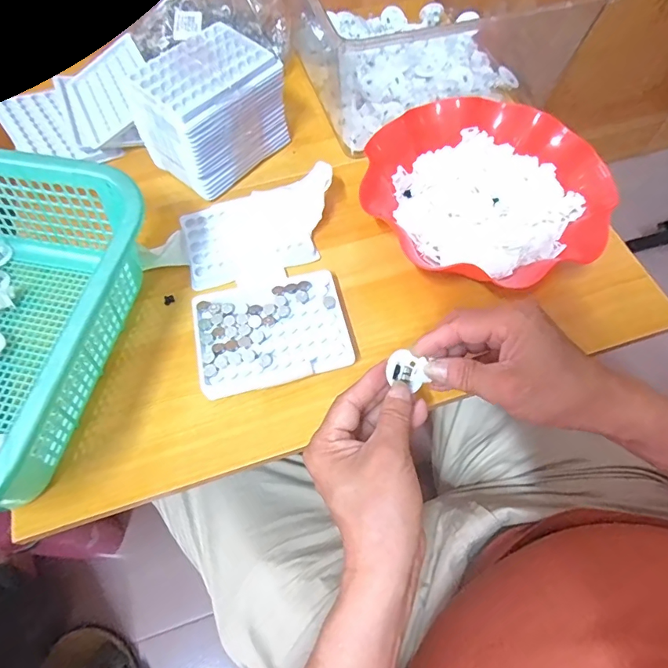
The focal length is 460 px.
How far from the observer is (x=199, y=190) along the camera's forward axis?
49.7 cm

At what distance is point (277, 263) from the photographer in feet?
1.496

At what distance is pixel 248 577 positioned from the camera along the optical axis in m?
0.377

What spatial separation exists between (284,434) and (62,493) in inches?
7.14

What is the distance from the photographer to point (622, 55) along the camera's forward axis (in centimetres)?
104.3

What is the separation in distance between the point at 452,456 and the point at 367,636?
0.910ft

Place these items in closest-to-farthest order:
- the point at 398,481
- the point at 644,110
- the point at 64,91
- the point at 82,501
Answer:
the point at 398,481, the point at 82,501, the point at 64,91, the point at 644,110

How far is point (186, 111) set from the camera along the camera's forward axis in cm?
41.6

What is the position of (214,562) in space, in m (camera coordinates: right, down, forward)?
(-0.103, 0.197, 0.393)

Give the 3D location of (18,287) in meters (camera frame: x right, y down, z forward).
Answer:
(-0.304, -0.045, 0.440)

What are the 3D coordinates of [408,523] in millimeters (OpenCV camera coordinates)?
(44, 113, 272)

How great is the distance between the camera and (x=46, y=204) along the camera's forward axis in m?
0.420

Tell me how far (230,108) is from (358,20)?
0.297 m

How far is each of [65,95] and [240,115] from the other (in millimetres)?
252

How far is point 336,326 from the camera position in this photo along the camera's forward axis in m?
0.411

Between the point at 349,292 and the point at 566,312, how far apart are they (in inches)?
8.22

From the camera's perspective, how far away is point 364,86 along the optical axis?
1.844ft

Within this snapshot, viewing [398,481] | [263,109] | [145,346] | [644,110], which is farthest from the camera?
[644,110]

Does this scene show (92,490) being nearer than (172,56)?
Yes

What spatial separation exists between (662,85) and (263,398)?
1300mm

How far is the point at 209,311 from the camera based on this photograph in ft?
1.359

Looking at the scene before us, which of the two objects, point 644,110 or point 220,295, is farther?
point 644,110

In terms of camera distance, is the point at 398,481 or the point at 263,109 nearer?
the point at 398,481
